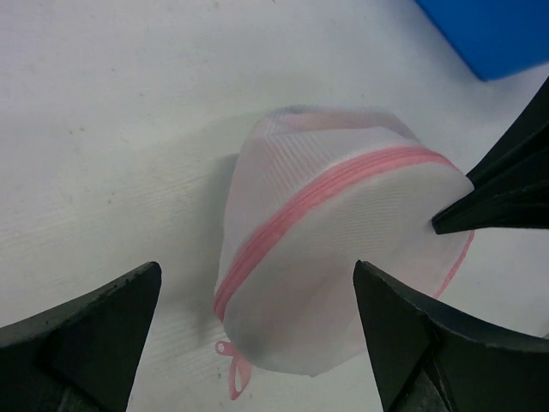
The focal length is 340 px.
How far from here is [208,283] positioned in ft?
0.882

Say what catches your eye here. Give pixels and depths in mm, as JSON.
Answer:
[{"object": "laundry bag", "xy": [343, 233], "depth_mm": 157}]

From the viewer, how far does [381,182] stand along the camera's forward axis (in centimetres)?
14.8

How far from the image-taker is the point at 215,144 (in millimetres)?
285

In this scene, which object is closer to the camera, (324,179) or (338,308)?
(324,179)

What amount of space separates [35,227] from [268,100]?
0.211 m

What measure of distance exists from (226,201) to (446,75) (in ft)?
1.025

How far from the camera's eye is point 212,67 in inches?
11.49

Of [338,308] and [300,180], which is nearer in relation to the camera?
[300,180]

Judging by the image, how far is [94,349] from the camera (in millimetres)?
89

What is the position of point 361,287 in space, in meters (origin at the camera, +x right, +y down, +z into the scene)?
(0.033, 0.032, 0.135)

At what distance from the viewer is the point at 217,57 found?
0.295 m

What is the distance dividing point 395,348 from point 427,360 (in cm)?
2.1

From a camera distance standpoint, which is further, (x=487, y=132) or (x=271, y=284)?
(x=487, y=132)

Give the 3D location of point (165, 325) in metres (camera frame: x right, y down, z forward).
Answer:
(-0.088, 0.089, 0.253)

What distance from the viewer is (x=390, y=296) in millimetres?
103

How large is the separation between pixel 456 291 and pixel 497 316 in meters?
0.071

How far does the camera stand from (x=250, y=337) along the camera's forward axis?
174 millimetres
